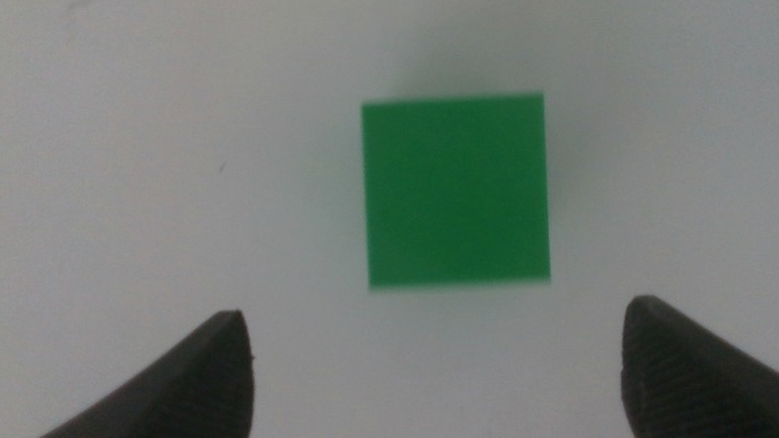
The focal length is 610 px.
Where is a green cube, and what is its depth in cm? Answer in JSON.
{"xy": [454, 150], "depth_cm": 15.8}
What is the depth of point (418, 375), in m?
0.216
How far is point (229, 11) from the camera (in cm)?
21.2
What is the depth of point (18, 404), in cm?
21.7
